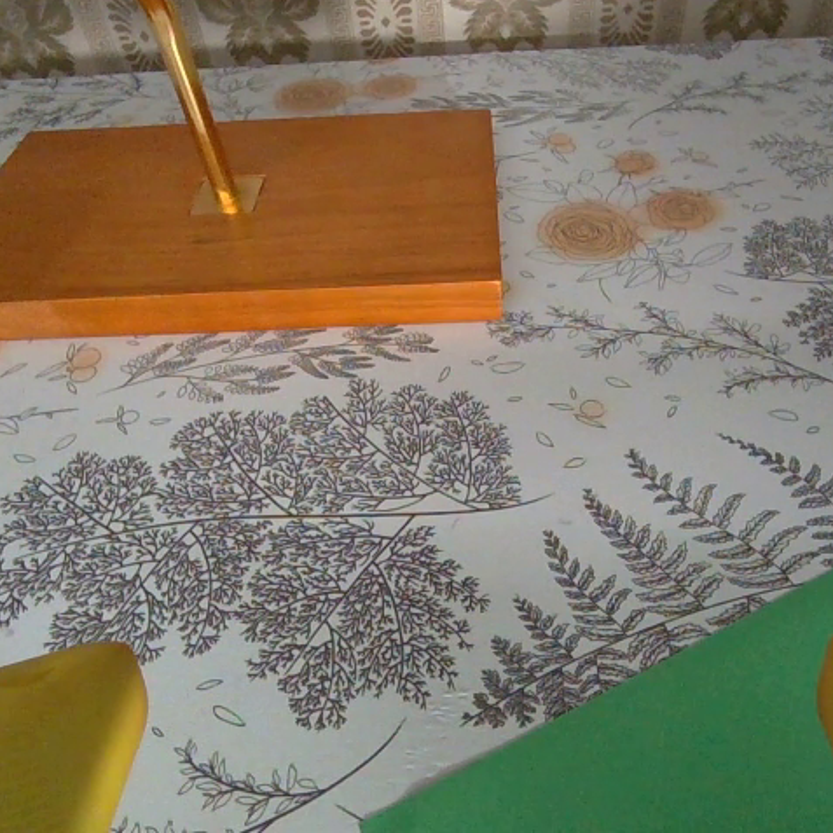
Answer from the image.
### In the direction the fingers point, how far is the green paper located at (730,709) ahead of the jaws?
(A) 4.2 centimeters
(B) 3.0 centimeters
A

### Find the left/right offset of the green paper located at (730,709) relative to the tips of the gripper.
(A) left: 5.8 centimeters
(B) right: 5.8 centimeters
B

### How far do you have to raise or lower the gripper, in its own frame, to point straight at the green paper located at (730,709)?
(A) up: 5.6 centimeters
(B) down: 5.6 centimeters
B

